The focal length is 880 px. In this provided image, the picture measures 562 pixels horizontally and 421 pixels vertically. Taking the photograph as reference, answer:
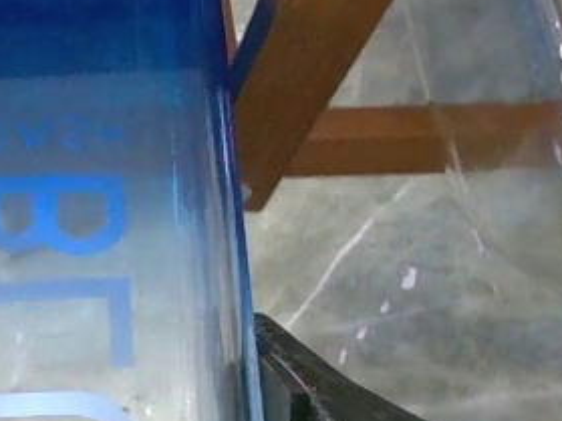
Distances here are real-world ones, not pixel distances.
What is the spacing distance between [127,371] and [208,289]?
16mm

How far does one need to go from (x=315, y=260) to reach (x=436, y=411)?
6.2 centimetres

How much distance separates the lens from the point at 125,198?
0.12 meters

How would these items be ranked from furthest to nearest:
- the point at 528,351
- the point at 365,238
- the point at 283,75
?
the point at 365,238 → the point at 528,351 → the point at 283,75

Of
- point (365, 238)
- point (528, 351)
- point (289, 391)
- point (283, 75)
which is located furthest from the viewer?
point (365, 238)

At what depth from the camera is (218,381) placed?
115 mm

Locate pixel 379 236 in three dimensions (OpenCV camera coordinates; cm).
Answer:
(2.9, 0.8, 28.4)

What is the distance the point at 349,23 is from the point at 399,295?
0.13 m

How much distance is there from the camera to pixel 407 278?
10.83 inches

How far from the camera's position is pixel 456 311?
0.26 m

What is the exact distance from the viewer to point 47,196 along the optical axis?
4.73 inches

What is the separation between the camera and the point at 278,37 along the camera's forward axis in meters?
0.16

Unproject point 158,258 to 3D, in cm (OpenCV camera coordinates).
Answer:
(-1.7, 0.7, 12.0)

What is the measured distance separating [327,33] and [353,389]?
0.07 meters

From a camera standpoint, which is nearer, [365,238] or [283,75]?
[283,75]

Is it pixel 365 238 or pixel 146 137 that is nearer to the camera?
pixel 146 137

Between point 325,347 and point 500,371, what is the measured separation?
0.05m

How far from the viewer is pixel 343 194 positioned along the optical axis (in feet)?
0.97

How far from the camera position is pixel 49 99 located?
0.13 m

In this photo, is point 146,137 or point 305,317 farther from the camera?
point 305,317

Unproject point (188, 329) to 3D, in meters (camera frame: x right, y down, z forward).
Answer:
(-0.013, 0.016, 0.117)

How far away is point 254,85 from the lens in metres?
0.17
